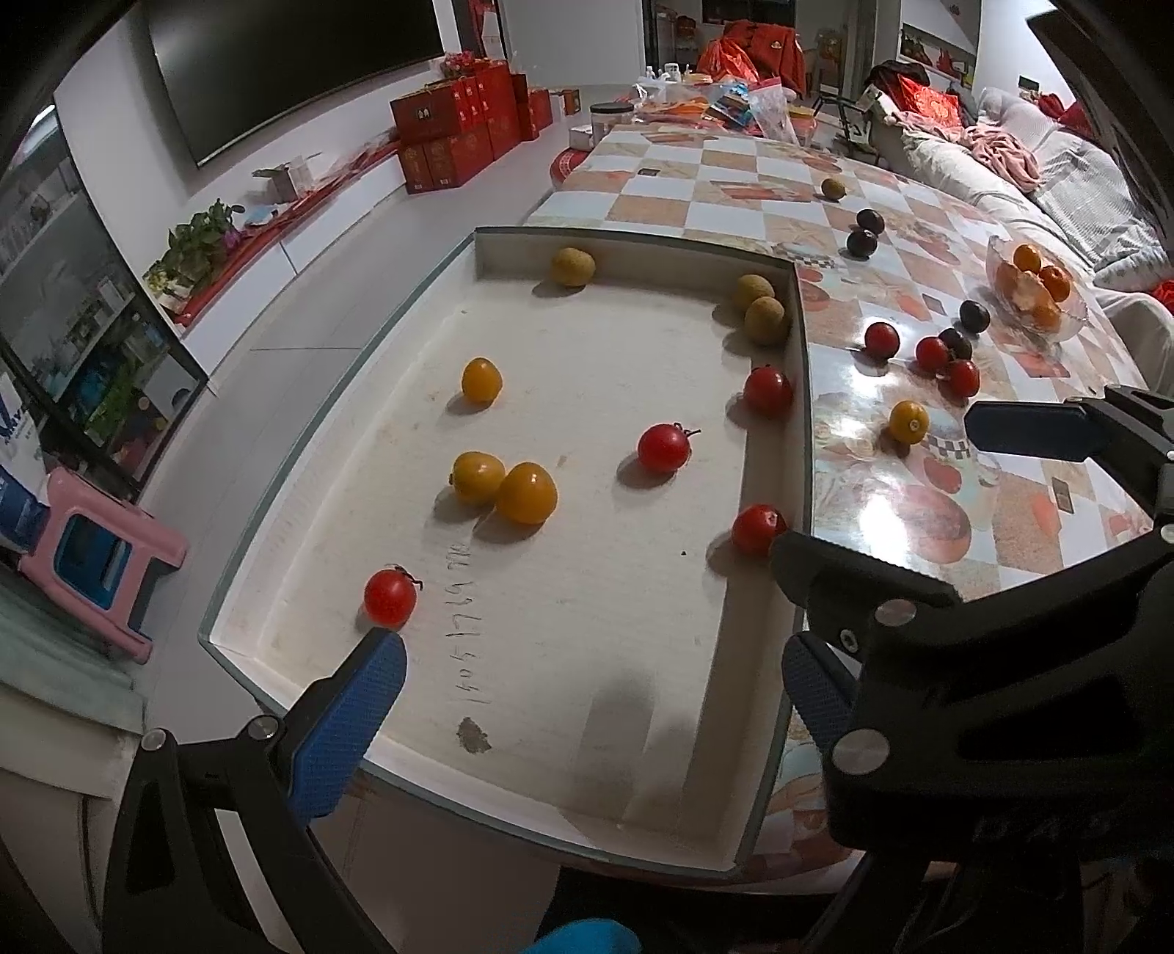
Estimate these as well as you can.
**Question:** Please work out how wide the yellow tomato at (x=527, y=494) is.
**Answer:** 2.2cm

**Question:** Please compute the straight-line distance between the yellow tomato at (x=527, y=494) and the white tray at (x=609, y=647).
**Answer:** 6.1cm

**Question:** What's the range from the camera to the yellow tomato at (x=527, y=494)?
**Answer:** 16.1cm

